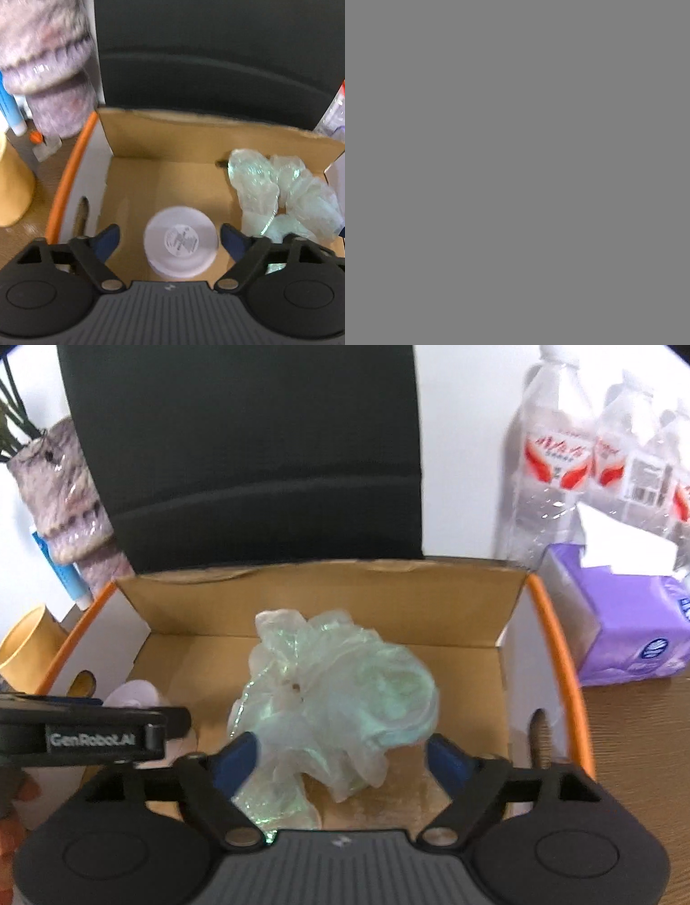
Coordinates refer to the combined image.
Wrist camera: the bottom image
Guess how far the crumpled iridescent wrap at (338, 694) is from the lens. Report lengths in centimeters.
16.2cm
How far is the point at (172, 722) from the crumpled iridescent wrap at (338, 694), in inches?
3.5in
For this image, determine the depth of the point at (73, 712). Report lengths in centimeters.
8.6cm
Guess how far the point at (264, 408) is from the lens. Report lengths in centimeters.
15.7cm
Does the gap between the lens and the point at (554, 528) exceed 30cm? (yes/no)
no
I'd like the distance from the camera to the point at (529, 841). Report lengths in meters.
0.046m
